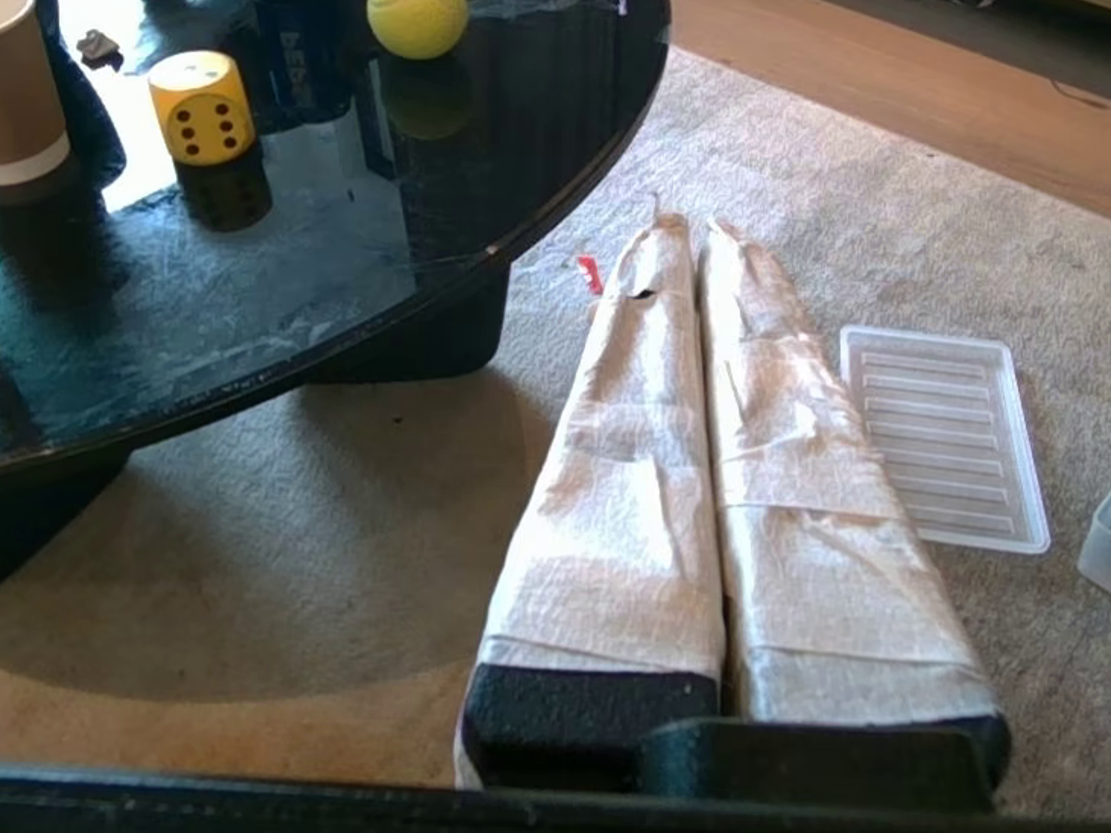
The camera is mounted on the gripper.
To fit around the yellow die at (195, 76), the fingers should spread 5 cm.
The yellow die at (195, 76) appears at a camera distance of 56 cm.
